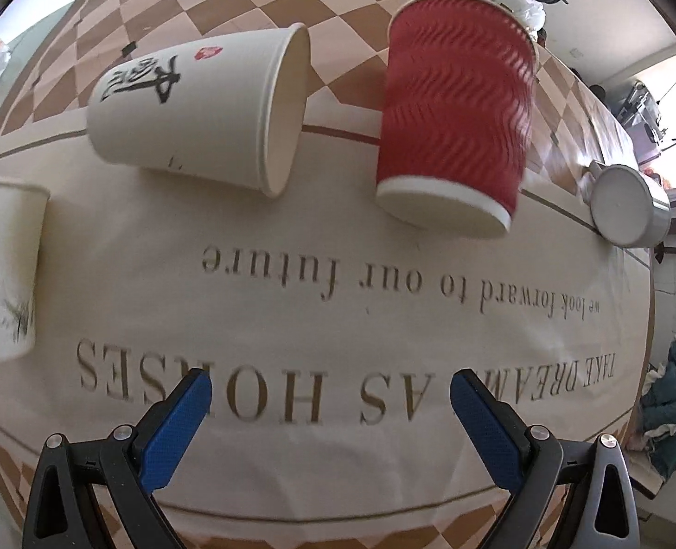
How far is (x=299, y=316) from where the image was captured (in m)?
0.13

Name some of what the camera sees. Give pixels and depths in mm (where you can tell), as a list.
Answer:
- calligraphy cup (198, 109): 71 mm
- grey cup (628, 203)
- red cup (455, 112): 88 mm

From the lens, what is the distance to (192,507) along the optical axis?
0.366ft

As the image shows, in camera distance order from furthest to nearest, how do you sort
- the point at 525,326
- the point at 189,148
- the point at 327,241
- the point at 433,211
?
the point at 525,326 → the point at 327,241 → the point at 433,211 → the point at 189,148

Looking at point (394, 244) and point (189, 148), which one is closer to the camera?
point (189, 148)

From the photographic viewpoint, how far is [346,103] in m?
0.14

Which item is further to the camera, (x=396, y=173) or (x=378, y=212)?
(x=378, y=212)

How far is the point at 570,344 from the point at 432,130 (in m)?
0.21

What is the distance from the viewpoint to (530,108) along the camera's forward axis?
0.09m

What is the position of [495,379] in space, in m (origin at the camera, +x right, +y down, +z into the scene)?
(0.103, 0.067, 0.157)

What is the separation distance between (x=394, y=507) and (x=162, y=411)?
0.16 metres

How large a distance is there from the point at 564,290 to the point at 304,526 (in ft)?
0.84

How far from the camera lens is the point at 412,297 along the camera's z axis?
146 mm

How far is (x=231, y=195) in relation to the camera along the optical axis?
130 mm

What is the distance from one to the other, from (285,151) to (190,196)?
0.172ft

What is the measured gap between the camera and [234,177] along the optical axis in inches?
3.75

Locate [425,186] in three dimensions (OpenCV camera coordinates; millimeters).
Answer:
(31, -31, 94)

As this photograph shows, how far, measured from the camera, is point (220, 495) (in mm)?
117
